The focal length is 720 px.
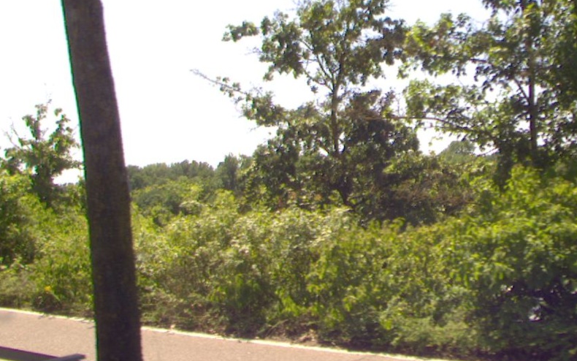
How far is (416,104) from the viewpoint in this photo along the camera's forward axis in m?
8.88

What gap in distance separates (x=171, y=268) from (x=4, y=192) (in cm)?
522

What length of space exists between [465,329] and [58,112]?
1636 cm

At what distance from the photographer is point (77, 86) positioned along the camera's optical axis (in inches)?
173

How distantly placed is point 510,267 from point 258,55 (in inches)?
417

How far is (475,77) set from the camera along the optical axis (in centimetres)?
866

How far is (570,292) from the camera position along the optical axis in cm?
641

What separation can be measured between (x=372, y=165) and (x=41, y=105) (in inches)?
345

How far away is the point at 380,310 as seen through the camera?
7.23 metres

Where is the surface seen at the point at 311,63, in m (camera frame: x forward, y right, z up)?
(15.09, 0.52, 2.34)

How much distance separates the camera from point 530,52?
7148 millimetres

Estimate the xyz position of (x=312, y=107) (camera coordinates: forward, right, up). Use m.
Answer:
(16.41, 0.59, 1.59)

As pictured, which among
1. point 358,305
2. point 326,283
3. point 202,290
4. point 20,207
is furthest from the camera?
point 20,207

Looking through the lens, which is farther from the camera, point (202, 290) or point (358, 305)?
point (202, 290)

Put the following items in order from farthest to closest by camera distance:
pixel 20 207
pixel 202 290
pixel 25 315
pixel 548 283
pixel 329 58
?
1. pixel 329 58
2. pixel 20 207
3. pixel 25 315
4. pixel 202 290
5. pixel 548 283

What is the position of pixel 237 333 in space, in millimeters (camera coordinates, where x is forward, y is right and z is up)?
(7789, -543, -1588)

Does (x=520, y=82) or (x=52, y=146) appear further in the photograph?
(x=52, y=146)

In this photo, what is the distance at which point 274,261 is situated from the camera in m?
8.36

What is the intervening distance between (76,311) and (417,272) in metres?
4.73

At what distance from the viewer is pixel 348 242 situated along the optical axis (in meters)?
7.15

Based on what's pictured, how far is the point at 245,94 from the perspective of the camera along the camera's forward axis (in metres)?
16.0

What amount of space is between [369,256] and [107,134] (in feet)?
13.1
